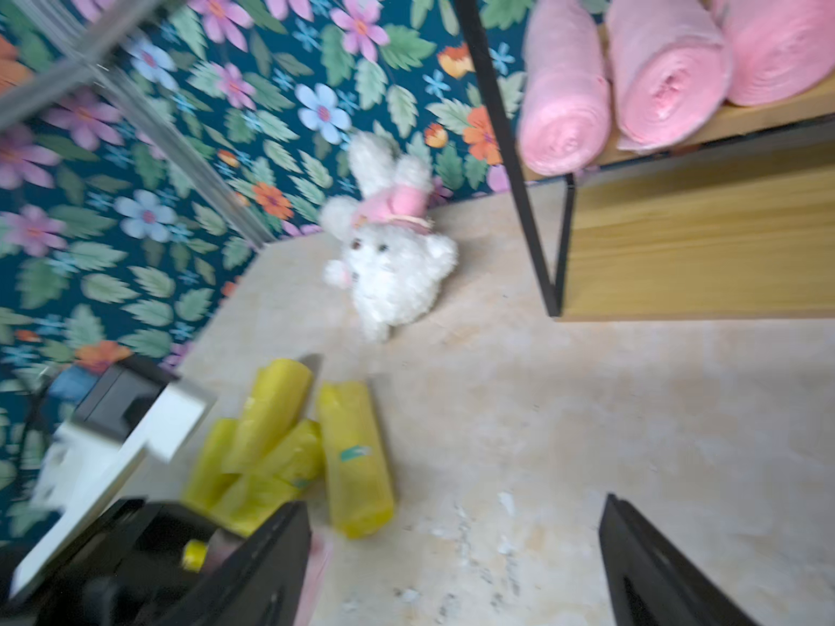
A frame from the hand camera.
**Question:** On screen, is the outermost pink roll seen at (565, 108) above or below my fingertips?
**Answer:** In the camera image, the outermost pink roll seen at (565, 108) is above the fingertips.

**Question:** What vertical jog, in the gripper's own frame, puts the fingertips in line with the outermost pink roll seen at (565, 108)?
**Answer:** The up/down offset of the outermost pink roll seen at (565, 108) from the tool axis, in the gripper frame, is 9.3cm up.

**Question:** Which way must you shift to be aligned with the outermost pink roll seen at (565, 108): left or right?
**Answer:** It's right for the outermost pink roll seen at (565, 108).

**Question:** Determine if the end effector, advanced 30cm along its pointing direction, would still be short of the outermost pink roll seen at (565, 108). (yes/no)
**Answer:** No.

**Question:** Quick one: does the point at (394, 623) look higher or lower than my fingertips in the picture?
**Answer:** In the picture, the point at (394, 623) appears lower than the fingertips.

